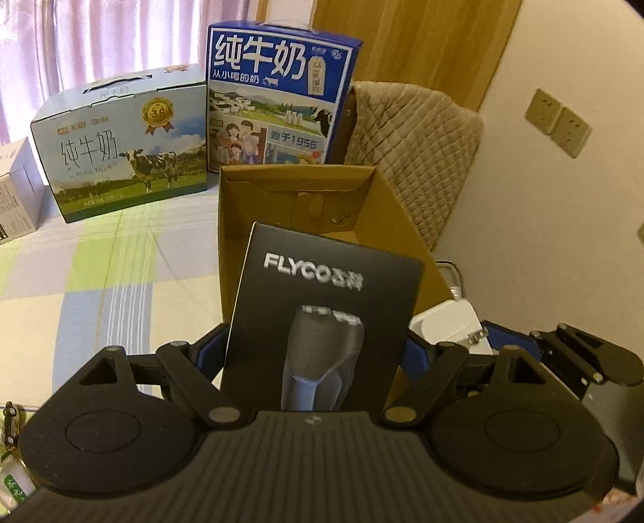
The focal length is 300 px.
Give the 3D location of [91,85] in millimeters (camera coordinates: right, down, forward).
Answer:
(-355, -273, 323)

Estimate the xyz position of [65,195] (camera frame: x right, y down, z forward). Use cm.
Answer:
(-40.2, -9.9, 35.6)

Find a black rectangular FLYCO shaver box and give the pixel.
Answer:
(322, 322)

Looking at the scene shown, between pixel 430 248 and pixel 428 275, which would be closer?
pixel 428 275

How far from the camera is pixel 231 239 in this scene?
0.440 metres

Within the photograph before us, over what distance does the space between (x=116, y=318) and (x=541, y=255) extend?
85.2 centimetres

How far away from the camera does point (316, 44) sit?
33.6 centimetres

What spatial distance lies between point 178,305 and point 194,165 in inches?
9.19

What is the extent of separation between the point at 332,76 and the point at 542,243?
605mm

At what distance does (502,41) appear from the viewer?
49.5cm

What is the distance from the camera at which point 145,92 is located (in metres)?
0.319

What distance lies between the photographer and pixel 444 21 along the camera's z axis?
17.50 inches

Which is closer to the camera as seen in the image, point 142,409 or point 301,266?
point 142,409

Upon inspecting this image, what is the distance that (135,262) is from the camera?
1.260 ft

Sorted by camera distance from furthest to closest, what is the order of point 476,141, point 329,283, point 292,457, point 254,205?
point 476,141
point 254,205
point 329,283
point 292,457

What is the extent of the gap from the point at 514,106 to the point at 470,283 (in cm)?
52.3

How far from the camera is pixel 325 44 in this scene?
0.333 meters

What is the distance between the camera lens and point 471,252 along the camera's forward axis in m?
0.797
